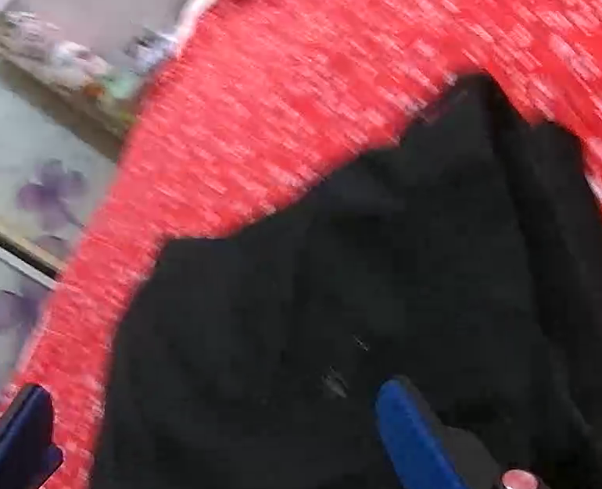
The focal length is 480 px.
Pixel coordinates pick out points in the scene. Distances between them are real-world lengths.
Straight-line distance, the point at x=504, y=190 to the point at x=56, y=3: 224.3 cm.
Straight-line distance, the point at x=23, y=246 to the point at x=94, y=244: 119.7 cm.
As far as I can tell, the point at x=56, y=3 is 177.7 cm from the camera.
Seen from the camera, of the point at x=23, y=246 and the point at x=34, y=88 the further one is the point at x=34, y=88.
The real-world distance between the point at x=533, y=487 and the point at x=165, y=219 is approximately 57.2 cm.
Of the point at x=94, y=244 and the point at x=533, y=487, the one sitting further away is the point at x=94, y=244.
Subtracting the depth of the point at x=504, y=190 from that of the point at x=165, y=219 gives 42.0 cm.
